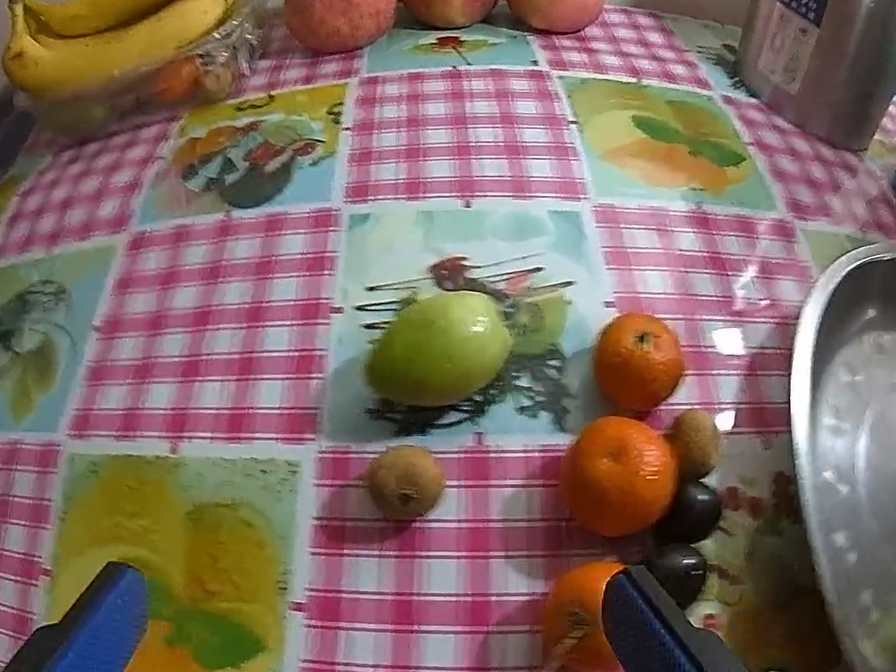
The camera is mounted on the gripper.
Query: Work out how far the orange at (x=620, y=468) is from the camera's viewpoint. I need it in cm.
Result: roughly 16.0 cm
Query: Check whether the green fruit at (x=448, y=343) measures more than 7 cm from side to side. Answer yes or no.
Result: no
